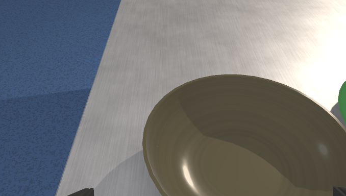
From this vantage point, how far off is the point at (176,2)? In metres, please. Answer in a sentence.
In camera coordinates, the point at (176,2) has a depth of 0.597 metres.
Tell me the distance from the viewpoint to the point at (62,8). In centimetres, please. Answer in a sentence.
The distance between the lens and the point at (62,8) is 204.9 centimetres.
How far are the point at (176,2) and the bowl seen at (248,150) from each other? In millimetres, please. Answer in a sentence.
Between the point at (176,2) and the bowl seen at (248,150), the distance is 409 millimetres.
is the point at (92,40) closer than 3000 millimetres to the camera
yes
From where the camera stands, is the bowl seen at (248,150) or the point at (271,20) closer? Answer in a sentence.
Measured from the camera, the closer of the bowl seen at (248,150) and the point at (271,20) is the bowl seen at (248,150).
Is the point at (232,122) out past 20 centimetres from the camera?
yes
